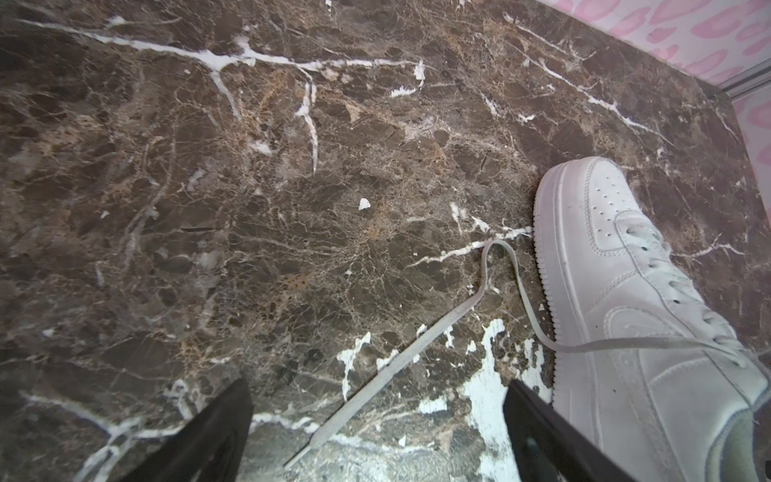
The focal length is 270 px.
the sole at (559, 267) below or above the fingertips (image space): Above
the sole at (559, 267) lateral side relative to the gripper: Right
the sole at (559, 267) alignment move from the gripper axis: Right 16.6 centimeters, then down 3.9 centimeters
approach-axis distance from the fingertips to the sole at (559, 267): 14.0 centimeters
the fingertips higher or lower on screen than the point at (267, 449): Higher
